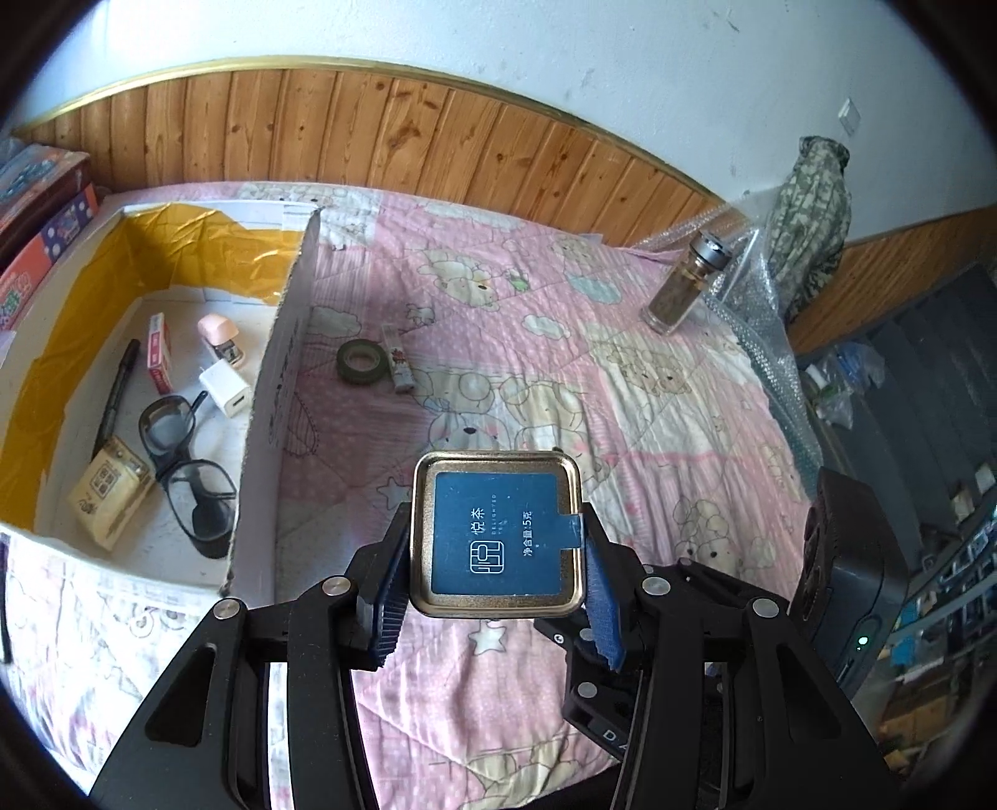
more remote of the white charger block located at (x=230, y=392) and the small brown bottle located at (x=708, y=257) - the small brown bottle
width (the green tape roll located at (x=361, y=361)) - 46 millimetres
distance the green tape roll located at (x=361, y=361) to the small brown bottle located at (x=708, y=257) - 487 millimetres
